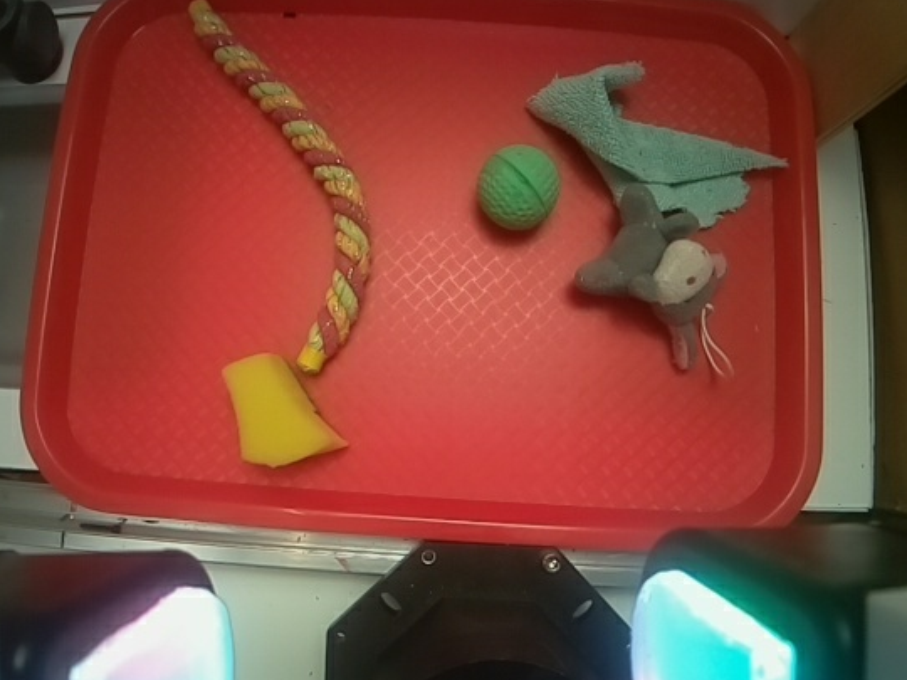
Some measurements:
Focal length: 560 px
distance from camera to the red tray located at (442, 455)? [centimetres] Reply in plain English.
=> In camera coordinates, the red tray located at (442, 455) has a depth of 28.3 cm.
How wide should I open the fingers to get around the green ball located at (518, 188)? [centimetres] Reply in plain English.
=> In reality, the green ball located at (518, 188) is 3.9 cm wide.
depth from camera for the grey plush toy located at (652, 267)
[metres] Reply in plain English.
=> Looking through the camera, the grey plush toy located at (652, 267) is about 0.258 m away.
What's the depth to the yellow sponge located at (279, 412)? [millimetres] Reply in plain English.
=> Measured from the camera, the yellow sponge located at (279, 412) is 258 mm away.
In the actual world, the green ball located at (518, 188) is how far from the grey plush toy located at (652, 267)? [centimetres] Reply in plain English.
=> Between the green ball located at (518, 188) and the grey plush toy located at (652, 267), the distance is 7.3 cm.
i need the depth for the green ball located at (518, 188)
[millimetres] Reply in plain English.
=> Relative to the camera, the green ball located at (518, 188) sits at a depth of 262 mm.
